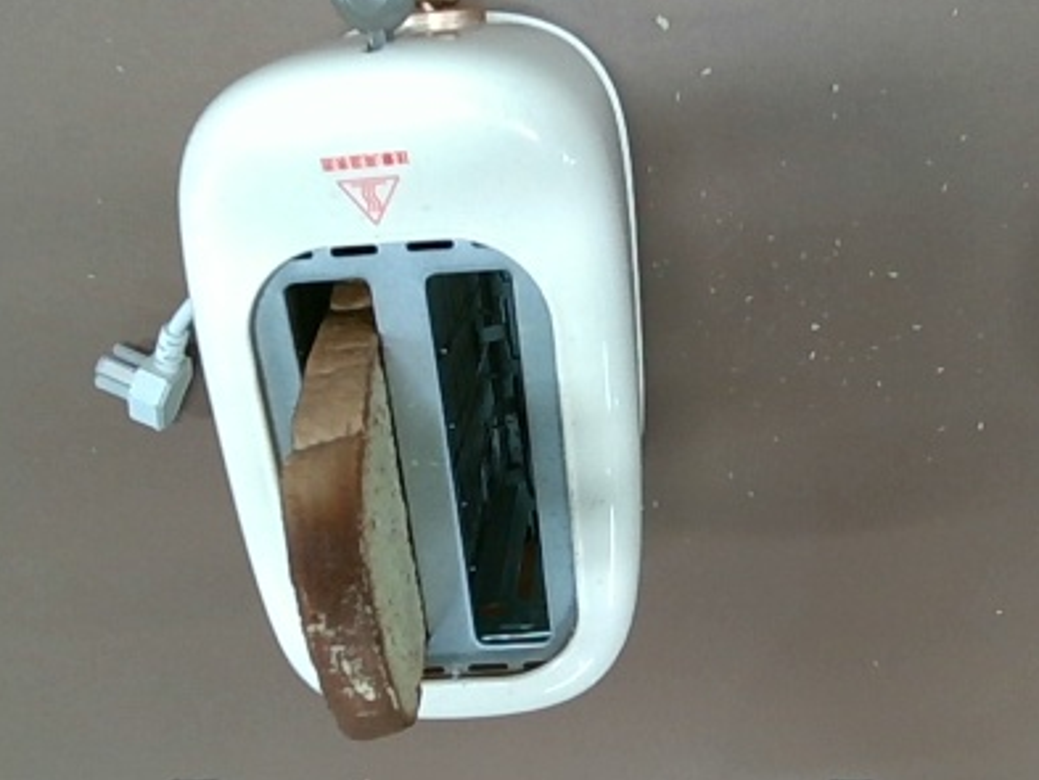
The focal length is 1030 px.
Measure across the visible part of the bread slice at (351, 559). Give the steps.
Physical size ~ 11.2 cm
Edges: (316, 338), (380, 733)
Size in pixels = sqrt((380 - 316)**2 + (733 - 338)**2) = 400 px
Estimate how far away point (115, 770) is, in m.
0.577
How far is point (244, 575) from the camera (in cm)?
52.2
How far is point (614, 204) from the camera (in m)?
0.298
